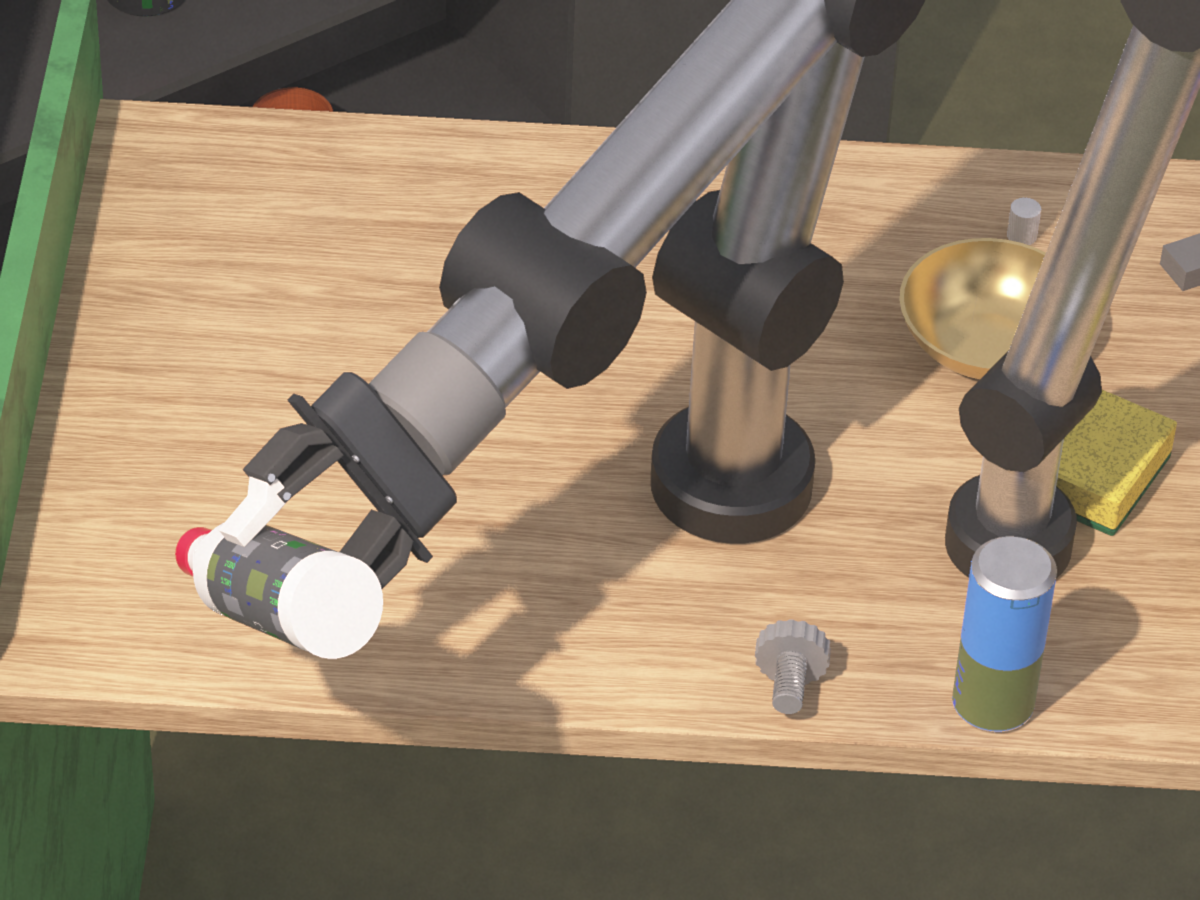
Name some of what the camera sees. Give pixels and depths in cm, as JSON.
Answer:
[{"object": "bowl", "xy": [969, 300], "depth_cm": 284.6}, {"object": "can", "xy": [1003, 633], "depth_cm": 250.5}]

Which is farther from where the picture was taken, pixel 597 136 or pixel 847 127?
pixel 847 127

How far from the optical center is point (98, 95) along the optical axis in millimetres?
2966

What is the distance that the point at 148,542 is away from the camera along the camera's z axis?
2668 mm

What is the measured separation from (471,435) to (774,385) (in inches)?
13.19

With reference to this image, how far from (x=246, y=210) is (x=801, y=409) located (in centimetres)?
43.5

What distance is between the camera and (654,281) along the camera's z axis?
2.582 meters

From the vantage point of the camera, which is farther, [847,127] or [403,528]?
[847,127]

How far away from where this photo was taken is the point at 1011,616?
8.179 feet

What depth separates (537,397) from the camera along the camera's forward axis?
2774mm

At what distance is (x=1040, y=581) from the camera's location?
2487 mm

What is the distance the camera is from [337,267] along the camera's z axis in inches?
112.55

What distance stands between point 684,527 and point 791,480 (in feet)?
0.255

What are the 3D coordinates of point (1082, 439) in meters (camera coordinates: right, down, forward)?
(0.324, -0.007, 2.714)

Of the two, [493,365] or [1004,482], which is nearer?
[493,365]

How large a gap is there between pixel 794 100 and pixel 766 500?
12.32 inches

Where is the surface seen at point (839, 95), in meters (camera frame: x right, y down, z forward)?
(0.147, -0.218, 2.479)

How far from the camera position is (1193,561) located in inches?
105.78
